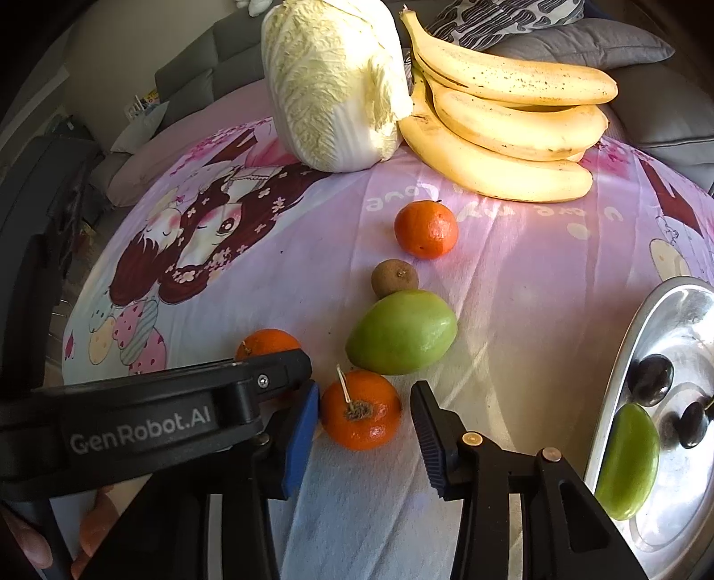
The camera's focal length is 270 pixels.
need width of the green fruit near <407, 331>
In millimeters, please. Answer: Around 36 millimeters, I'd say.
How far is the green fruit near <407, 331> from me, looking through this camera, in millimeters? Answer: The green fruit near <407, 331> sits about 117 millimeters away.
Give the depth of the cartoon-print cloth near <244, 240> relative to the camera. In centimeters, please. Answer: 21.6 centimeters.
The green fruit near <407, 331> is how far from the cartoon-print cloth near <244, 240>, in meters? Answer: Straight line: 0.172 meters.
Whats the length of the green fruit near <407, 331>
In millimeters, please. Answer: Roughly 53 millimeters.
